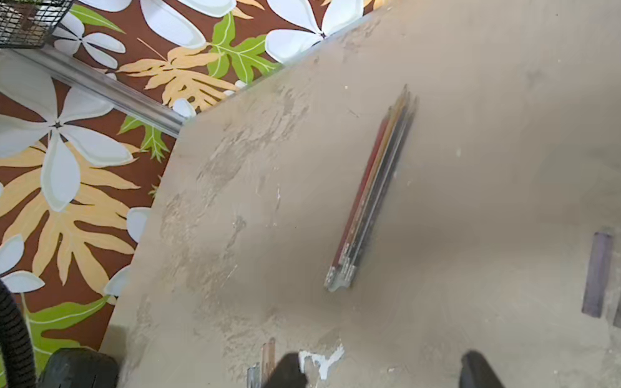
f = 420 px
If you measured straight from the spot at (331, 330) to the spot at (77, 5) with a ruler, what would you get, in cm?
65cm
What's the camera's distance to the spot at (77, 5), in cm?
72cm
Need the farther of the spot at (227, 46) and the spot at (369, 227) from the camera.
The spot at (227, 46)
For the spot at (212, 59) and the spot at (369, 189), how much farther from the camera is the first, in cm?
36cm
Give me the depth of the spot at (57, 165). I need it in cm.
87cm
